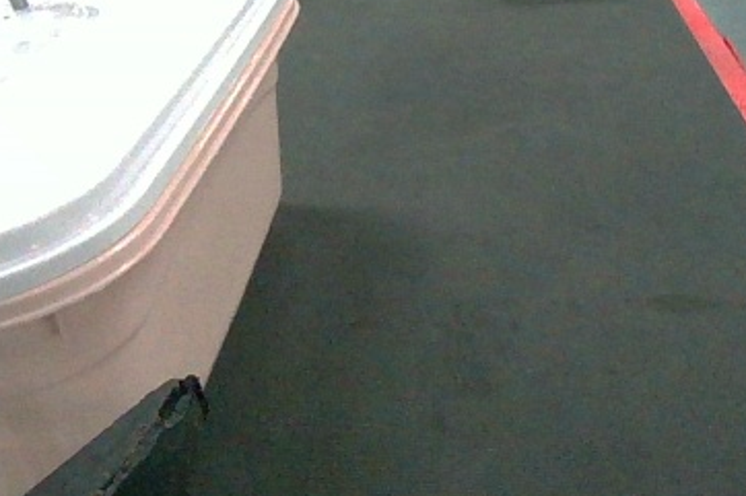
With respect to the gripper, is the box @ (x=13, y=322) located on the left or on the right?
=> With respect to the fingers, the box @ (x=13, y=322) is located on the left.
If the hand keeps moving straight where it points, how far until the fingertips are level with the box @ (x=13, y=322) (m)?
=> The box @ (x=13, y=322) lies ahead of the gripper tips, along the gripper axis, by 0.111 metres.
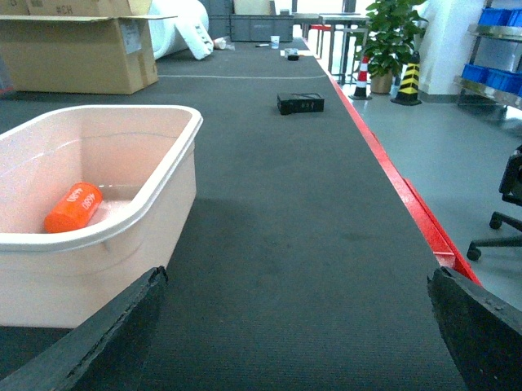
With respect to the gripper, is the tub @ (x=167, y=174) located on the left or on the right?
=> With respect to the fingers, the tub @ (x=167, y=174) is located on the left.
If the hand keeps moving straight where it points, how far until the fingertips are level with the tub @ (x=167, y=174) (m)?
=> The tub @ (x=167, y=174) lies ahead of the gripper tips, along the gripper axis, by 0.221 metres.
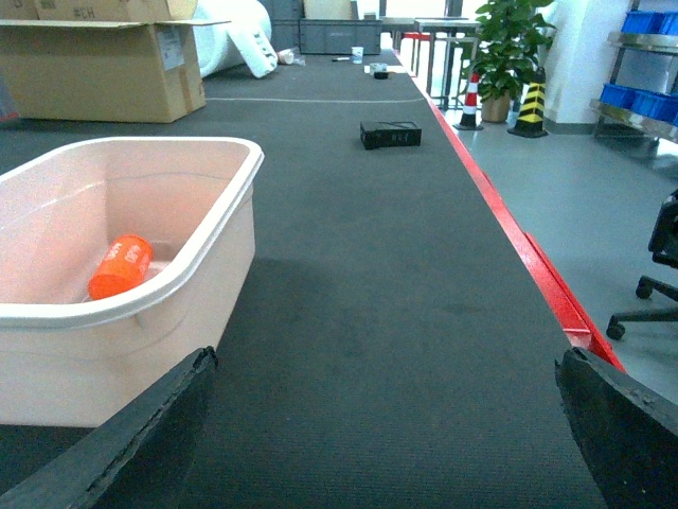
With respect to the gripper, is the box located on the left or on the right?
=> With respect to the fingers, the box is located on the left.
If the hand keeps moving straight where it points, how far until the fingertips are level with the box (m)?
=> The box lies ahead of the gripper tips, along the gripper axis, by 0.250 metres.
